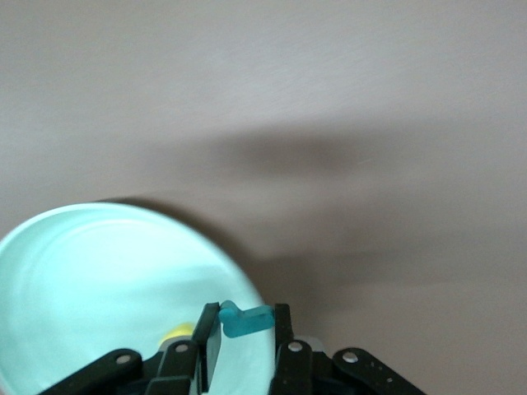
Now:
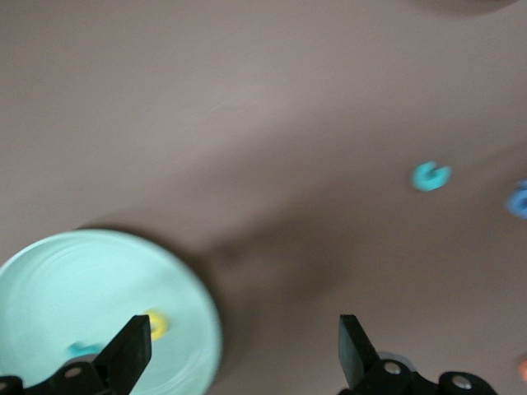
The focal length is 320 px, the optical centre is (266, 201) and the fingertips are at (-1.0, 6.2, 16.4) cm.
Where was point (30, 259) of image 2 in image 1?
[42, 232]
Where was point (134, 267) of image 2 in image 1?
[162, 259]
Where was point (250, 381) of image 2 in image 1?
out of view
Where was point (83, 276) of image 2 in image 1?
[98, 264]
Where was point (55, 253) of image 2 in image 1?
[72, 228]
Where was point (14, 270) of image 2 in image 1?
[21, 244]
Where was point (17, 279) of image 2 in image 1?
[25, 258]
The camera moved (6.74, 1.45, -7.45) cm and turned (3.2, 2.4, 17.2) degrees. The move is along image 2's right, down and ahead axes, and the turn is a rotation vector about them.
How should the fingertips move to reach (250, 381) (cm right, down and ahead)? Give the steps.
In image 1: out of view, so can't triangulate
Depth by eye: about 31.1 cm
Right of the camera: about -1.5 cm
Down from the camera: about 17.7 cm
From the fingertips = (right, down, depth) - fingertips = (-1.5, 17.7, 31.1) - (-1.0, 6.2, 16.4) = (-0.5, 11.5, 14.7) cm
Between the fingers? no
